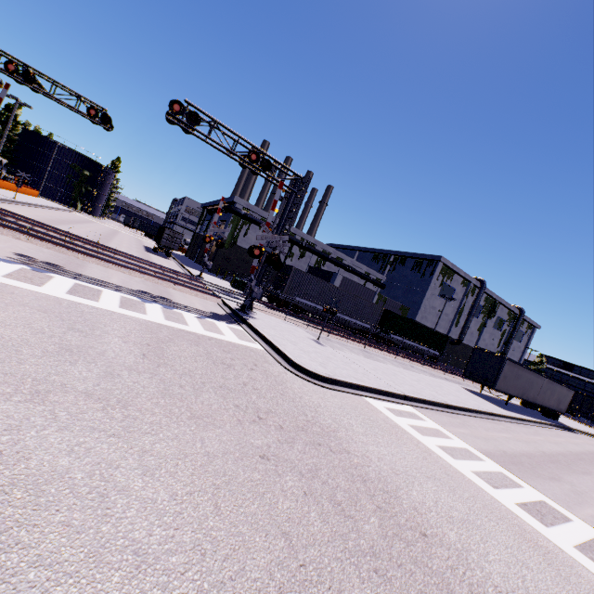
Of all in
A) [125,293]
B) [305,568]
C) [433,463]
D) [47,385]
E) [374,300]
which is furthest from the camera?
[374,300]

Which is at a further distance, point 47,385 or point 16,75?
point 16,75

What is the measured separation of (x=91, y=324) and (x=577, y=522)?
41.8 ft

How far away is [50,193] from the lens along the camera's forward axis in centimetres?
6475

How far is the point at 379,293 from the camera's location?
4469 centimetres

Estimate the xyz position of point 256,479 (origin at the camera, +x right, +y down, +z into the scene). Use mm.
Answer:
(-564, 2547, 4148)

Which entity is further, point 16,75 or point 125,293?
point 16,75

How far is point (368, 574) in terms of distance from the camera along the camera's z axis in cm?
336

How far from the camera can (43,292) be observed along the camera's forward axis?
793 centimetres

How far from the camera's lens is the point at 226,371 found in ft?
25.2

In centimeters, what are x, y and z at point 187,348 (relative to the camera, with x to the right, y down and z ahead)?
(-302, 143, 822)

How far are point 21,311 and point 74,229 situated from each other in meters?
25.5

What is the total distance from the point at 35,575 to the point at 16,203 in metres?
36.7

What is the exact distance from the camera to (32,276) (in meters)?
8.93

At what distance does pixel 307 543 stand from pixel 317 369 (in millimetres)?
7269

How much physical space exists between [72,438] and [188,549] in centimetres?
195

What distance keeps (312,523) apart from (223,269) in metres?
39.5

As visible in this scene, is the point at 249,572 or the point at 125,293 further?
the point at 125,293

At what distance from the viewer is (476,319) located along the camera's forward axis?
5619 centimetres

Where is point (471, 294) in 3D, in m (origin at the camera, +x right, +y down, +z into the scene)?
(31.37, -0.42, 53.53)

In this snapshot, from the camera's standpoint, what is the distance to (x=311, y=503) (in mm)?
4113

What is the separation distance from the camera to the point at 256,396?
6.90 m

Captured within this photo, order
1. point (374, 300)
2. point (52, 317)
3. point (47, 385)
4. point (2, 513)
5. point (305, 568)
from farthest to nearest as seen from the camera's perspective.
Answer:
point (374, 300)
point (52, 317)
point (47, 385)
point (305, 568)
point (2, 513)
